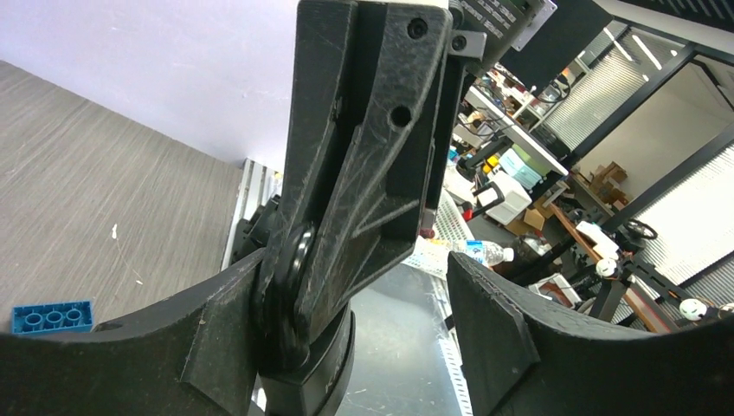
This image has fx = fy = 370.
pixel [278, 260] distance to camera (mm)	120
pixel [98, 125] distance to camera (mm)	645
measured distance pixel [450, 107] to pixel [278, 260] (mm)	101
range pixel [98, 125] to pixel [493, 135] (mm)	896
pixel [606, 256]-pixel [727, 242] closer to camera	pixel [606, 256]
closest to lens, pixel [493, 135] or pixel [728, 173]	pixel [493, 135]
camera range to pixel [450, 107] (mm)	166
